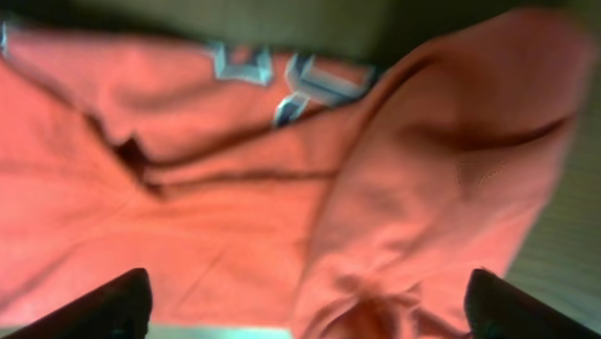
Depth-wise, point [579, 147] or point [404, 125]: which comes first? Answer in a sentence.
Between point [579, 147] and point [404, 125], the one that comes first in depth is point [404, 125].
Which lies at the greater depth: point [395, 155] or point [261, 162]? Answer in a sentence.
From the camera's viewpoint, the farther of point [395, 155] and point [261, 162] is point [261, 162].
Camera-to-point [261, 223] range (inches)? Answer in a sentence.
The depth at point [261, 223] is 7.4 inches.
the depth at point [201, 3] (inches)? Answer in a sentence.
From the lens, point [201, 3] is about 6.8 inches away.
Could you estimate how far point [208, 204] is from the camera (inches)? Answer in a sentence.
The distance between the lens and point [208, 204] is 7.4 inches.
